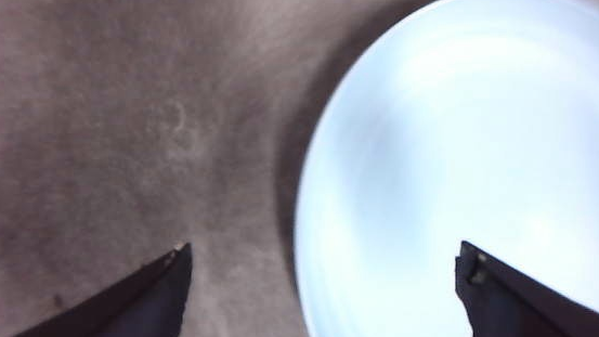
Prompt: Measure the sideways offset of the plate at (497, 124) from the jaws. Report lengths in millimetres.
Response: 76 mm to the right

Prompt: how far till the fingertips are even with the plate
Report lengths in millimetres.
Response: 92 mm

